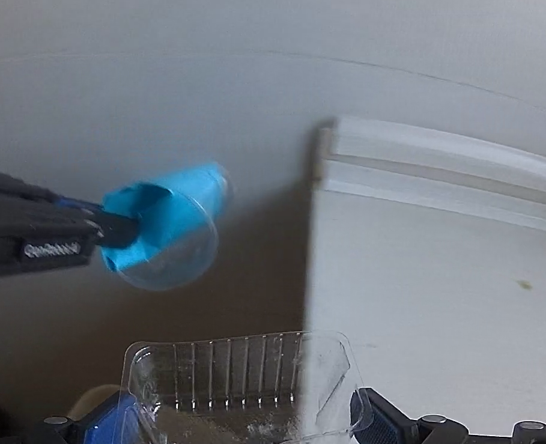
[request] Check if the point at column 323, row 23 is closer to camera than the point at column 33, row 294. Write 1 for yes and 0 for no.
[reply] 1
[request] How distant is the point at column 423, row 295 from the point at column 323, row 23? [centimetres] Digits only.
[reply] 22.7
[request] Looking at this photo, what's the depth of the point at column 1, row 40? [centimetres] Digits only.
[reply] 35.9
[request] is the point at column 512, row 72 behind the point at column 27, row 92 depth-wise
Write 1 for yes and 0 for no.
[reply] 0
